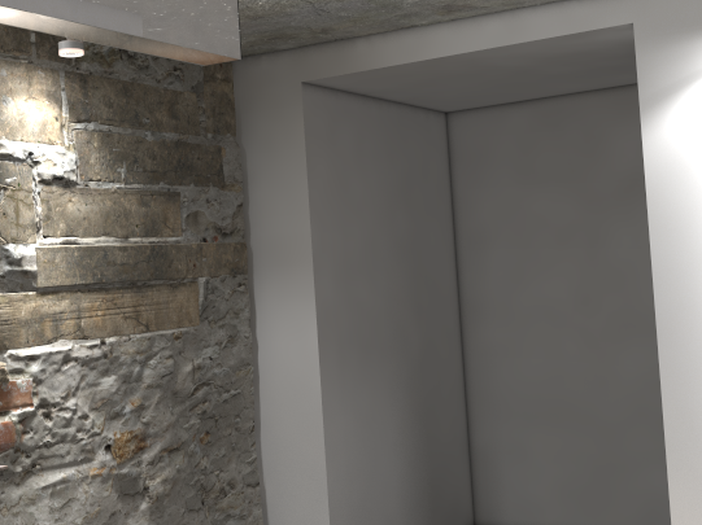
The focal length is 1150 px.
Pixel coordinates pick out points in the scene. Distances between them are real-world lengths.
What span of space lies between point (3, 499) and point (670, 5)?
102 inches

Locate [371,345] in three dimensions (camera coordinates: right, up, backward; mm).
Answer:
(86, -344, -4796)

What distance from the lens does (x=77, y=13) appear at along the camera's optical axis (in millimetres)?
1489

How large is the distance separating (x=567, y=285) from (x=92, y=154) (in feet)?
8.12

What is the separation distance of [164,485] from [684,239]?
1926mm

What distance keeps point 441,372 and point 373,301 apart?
74 centimetres

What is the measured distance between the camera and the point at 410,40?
13.7 ft

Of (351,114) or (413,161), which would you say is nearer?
(351,114)

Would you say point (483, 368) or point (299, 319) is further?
point (483, 368)

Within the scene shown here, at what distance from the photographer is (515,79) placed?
4.78m

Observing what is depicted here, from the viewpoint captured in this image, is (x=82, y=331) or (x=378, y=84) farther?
(x=378, y=84)

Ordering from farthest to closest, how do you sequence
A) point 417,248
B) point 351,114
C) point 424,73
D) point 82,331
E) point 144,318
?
point 417,248
point 351,114
point 424,73
point 144,318
point 82,331

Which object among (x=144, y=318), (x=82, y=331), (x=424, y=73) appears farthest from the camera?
(x=424, y=73)

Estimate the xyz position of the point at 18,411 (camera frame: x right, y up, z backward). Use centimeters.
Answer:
(-98, -44, -340)

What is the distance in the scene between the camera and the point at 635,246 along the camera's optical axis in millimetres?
5188

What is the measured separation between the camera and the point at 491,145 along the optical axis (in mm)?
5505

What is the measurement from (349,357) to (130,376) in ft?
3.47

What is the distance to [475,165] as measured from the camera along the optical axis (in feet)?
18.2

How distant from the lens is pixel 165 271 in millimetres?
4053

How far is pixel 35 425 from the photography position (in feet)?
11.4

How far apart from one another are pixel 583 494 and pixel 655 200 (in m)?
2.02

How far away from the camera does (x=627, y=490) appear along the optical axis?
524cm

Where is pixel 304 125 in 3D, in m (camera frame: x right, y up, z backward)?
(-0.18, 0.53, -4.42)
